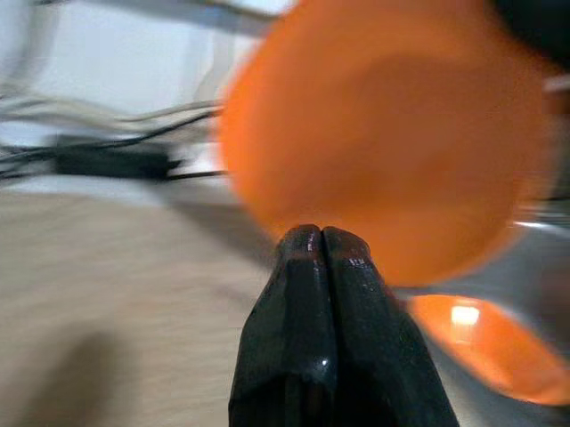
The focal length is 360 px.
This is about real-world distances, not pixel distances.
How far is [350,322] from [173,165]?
1.336 feet

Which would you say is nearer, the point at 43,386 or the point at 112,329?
the point at 43,386

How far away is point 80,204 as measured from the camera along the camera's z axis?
327mm

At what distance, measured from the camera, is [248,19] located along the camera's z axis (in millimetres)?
439

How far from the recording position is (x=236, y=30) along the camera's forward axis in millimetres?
440

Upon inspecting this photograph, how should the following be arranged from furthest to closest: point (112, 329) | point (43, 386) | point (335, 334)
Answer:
point (112, 329) > point (43, 386) > point (335, 334)

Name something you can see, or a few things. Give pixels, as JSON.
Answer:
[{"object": "plate", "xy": [383, 133]}]

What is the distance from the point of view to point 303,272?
0.069 metres

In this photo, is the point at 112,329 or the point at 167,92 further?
the point at 167,92

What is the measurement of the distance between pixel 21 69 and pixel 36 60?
0.018 m

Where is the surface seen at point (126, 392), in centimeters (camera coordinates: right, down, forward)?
(-6.9, 7.7, 15.3)

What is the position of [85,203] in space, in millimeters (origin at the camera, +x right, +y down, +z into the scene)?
(-187, -9, 329)

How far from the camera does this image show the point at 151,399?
15.2cm

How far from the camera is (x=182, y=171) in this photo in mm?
446

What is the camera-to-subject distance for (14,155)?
0.368 m

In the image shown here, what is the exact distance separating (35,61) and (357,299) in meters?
0.470

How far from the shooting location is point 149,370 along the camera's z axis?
165 millimetres

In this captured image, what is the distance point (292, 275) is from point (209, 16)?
444 millimetres
